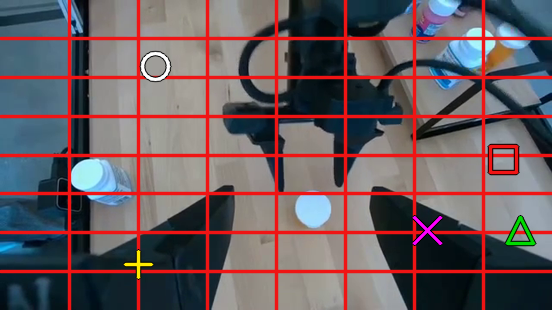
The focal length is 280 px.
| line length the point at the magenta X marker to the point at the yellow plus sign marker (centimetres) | 6.8 |
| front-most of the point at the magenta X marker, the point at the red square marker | point at the magenta X marker |
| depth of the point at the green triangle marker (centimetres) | 41.8 |
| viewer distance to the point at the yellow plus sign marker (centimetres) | 4.7 |
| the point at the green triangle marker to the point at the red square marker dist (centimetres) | 11.3 |
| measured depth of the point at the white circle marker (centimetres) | 49.5 |
